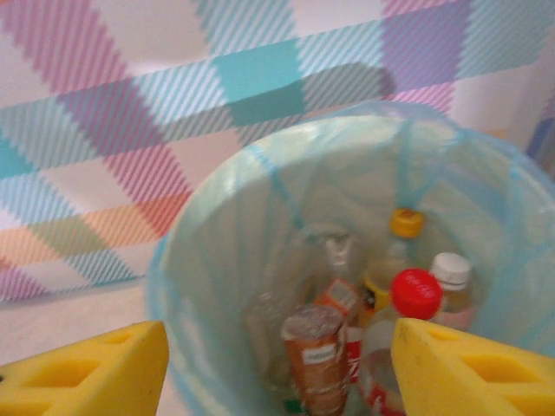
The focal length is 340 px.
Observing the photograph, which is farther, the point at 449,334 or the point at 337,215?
the point at 337,215

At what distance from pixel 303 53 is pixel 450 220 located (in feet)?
0.721

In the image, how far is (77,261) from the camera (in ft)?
1.898

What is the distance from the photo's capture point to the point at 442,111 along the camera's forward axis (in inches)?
16.56

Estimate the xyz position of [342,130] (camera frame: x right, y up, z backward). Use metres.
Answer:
(0.063, 0.072, -0.312)

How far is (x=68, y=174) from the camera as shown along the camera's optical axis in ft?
1.448

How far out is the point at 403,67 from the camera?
1.223ft

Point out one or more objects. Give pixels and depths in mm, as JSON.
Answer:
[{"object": "red cap", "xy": [416, 293], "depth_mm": 194}, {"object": "white cap", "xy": [449, 269], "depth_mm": 293}, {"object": "blue liner", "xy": [217, 199], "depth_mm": 298}, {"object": "yellow cap", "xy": [405, 223], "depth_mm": 335}]

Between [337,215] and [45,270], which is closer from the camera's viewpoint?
[337,215]

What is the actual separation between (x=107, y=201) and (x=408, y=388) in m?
0.486

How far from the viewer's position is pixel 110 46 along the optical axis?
0.329 meters

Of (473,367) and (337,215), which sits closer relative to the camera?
(473,367)

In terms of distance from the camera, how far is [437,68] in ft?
1.241

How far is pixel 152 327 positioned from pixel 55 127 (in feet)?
1.298

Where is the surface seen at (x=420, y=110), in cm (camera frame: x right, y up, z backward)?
(12.1, 8.2, -28.0)

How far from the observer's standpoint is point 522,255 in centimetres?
21.9

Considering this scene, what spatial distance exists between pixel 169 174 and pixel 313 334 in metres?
0.284

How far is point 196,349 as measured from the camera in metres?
0.210
